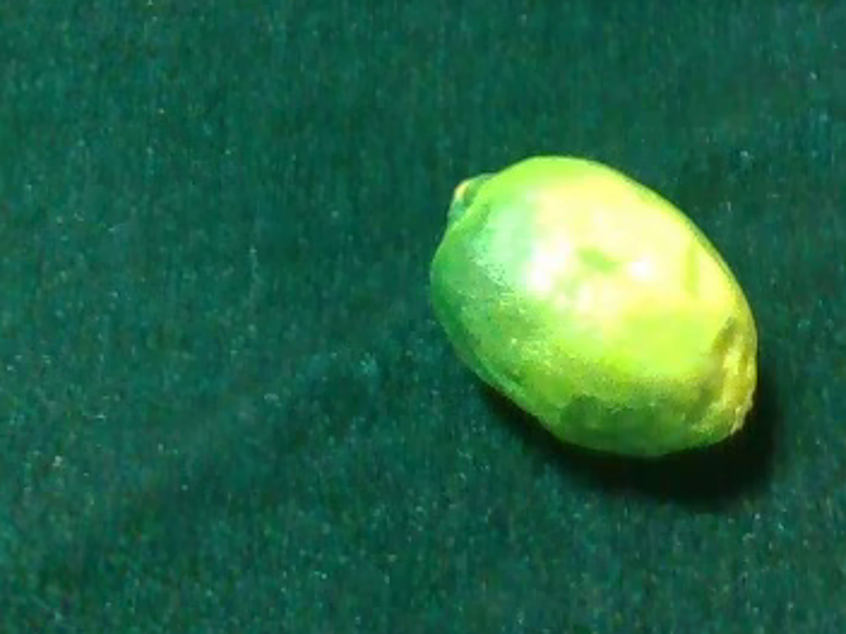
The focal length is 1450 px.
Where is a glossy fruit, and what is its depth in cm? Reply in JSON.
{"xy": [580, 291], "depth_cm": 33.3}
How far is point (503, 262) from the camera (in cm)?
33.9
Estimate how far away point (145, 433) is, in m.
0.377
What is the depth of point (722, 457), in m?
0.372
